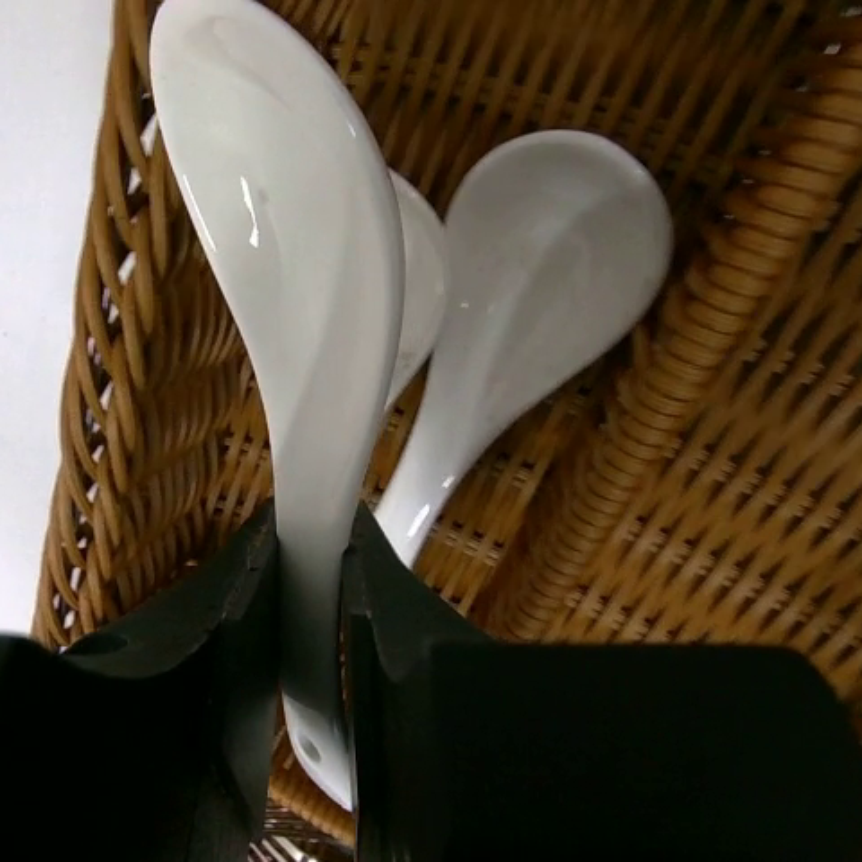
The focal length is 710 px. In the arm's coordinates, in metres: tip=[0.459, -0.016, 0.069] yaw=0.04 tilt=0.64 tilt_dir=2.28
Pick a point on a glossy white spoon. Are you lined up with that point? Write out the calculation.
Glossy white spoon: pixel (561, 228)
Going straight down, the gripper lands at: (387, 447)
Offset right in the picture: about 0.039 m
Offset up in the picture: about 0.058 m
Picture right, in the arm's axes = (cos(yaw), sin(yaw)) = (cos(0.04), sin(0.04)) = (0.999, 0.040)
Picture up, in the arm's axes = (-sin(yaw), cos(yaw)) = (-0.040, 0.999)
Move = offset right * picture right + offset up * picture up = 0.039 * (0.999, 0.040) + 0.058 * (-0.040, 0.999) = (0.037, 0.060) m
Goal = tip + move = (0.459, -0.016) + (0.037, 0.060) = (0.496, 0.044) m
Distance to move = sqrt(0.037^2 + 0.060^2) = 0.070 m
Lined up (within 0.02 m)? 0.070 >= 0.02, so no
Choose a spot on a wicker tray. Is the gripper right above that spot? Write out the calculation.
Wicker tray: pixel (704, 489)
Going straight down, the gripper lands at: (387, 447)
Offset right in the picture: about 0.075 m
Offset up in the picture: about 0.001 m
Picture right, in the arm's axes = (cos(yaw), sin(yaw)) = (cos(0.04), sin(0.04)) = (0.999, 0.040)
Picture up, in the arm's axes = (-sin(yaw), cos(yaw)) = (-0.040, 0.999)
Move = offset right * picture right + offset up * picture up = 0.075 * (0.999, 0.040) + 0.001 * (-0.040, 0.999) = (0.075, 0.004) m
Goal = tip + move = (0.459, -0.016) + (0.075, 0.004) = (0.534, -0.012) m
Distance to move = sqrt(0.075^2 + 0.004^2) = 0.075 m
Lined up (within 0.02 m)? 0.075 >= 0.02, so no
